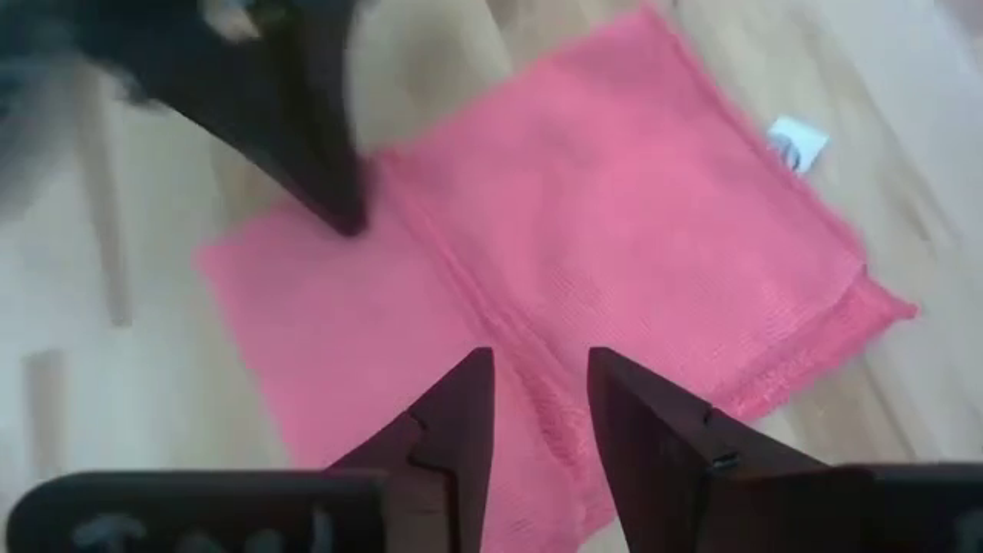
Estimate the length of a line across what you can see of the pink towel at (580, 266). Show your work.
Real span ~ 21.2 cm
Opposite edges: (298, 464), (761, 140)
Span in the image = sqrt((761 - 298)**2 + (464 - 140)**2) = 565 px
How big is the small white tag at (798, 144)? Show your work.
Real span ~ 2.0 cm
Opposite edges: (771, 127), (816, 156)
Span in the image = sqrt((816 - 771)**2 + (156 - 127)**2) = 54 px
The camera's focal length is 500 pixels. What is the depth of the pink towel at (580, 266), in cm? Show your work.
Depth = focal length * real span / span in the image = 500 * 21.2 / 565 = 18.8 cm
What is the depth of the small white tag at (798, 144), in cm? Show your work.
Depth = focal length * real span / span in the image = 500 * 2.0 / 54 = 18.5 cm
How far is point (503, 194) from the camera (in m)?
0.195
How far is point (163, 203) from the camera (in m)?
0.204
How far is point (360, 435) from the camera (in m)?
0.176
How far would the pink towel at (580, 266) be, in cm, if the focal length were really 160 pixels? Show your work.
Depth = focal length * real span / span in the image = 160 * 21.2 / 565 = 6.0 cm
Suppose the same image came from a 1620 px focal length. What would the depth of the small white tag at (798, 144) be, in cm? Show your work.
Depth = focal length * real span / span in the image = 1620 * 2.0 / 54 = 60.0 cm
